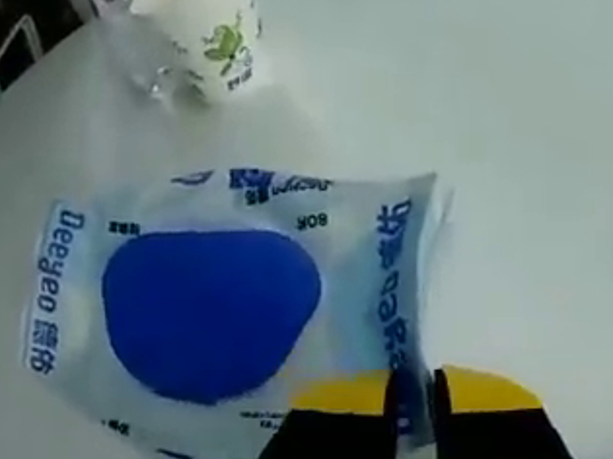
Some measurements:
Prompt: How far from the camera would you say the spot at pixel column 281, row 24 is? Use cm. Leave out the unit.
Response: 27.3

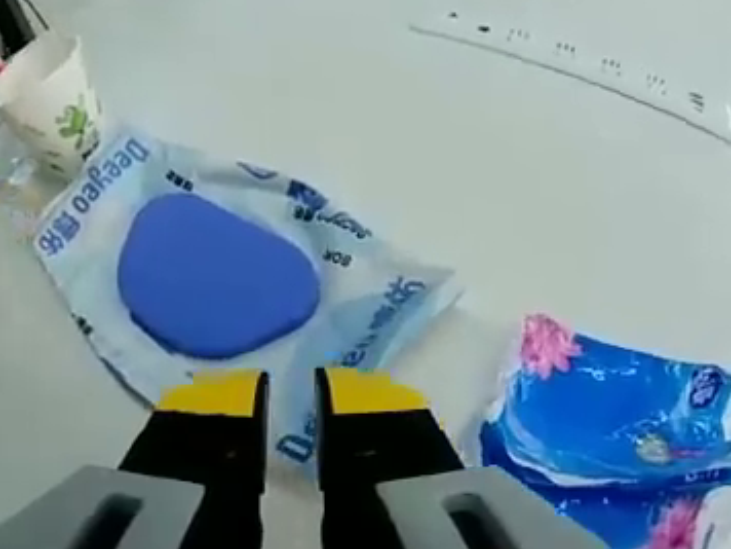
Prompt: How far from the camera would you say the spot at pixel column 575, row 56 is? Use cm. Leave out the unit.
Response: 28.7

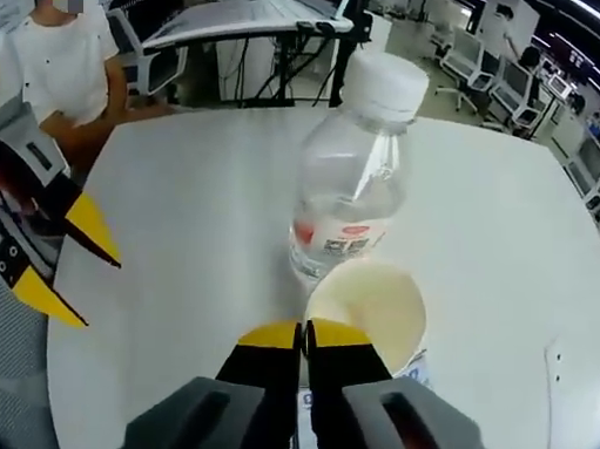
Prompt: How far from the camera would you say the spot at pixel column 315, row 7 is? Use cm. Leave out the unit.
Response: 26.2

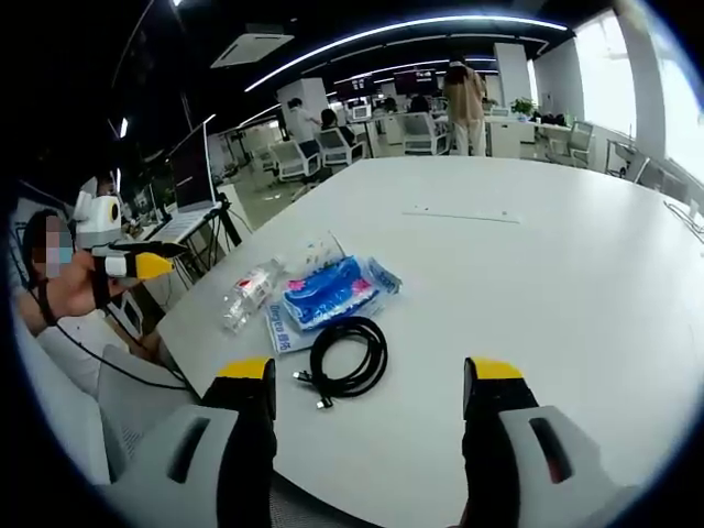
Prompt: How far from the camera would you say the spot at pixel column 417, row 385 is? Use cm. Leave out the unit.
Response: 22.6

